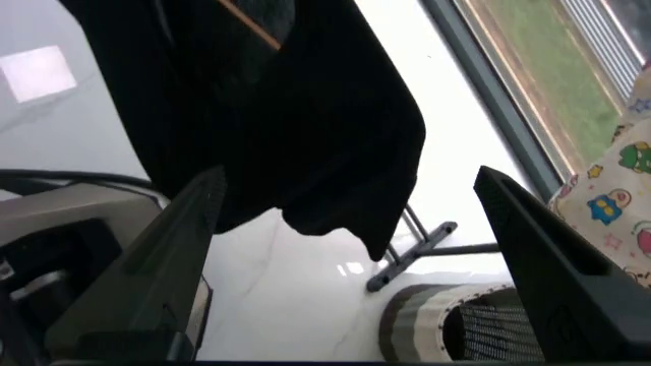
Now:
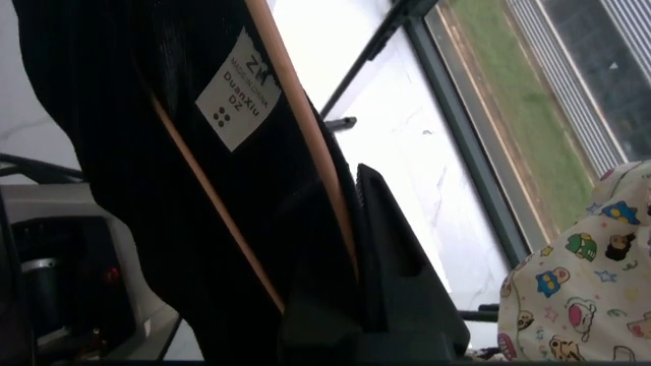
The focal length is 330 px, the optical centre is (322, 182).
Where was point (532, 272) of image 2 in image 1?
[582, 199]
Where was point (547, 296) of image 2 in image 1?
[606, 223]
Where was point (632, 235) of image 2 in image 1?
out of view
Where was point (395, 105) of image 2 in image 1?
[389, 34]
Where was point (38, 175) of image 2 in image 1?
[15, 187]
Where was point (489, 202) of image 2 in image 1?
[506, 123]
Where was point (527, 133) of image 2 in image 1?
[541, 39]
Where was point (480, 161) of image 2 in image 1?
[491, 80]
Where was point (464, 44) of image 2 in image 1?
out of view
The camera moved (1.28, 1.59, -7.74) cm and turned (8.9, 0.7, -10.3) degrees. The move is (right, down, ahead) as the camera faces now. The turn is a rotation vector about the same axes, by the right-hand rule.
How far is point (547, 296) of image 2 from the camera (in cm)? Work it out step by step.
Match in image 1: (606, 223)
Lens distortion: small
With the camera's turn undone = (606, 223) rotated by (-8.9, -0.7, 10.3) degrees = (595, 328)
Disparity in x = 595 - 547 = 48 px
Pixels from centre = 595 - 322 = 273 px
Depth = (focal length * move right - pixels from centre * move ahead) / disparity = (330 * 1.28 - 273 * (-7.74)) / 48 = (422.4 - (-2113.02)) / 48 = 2535.42 / 48 = 52.8 cm
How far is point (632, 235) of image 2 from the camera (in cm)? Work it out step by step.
Match in image 1: out of view, so can't triangulate
Depth by eye ≈ 51.7 cm
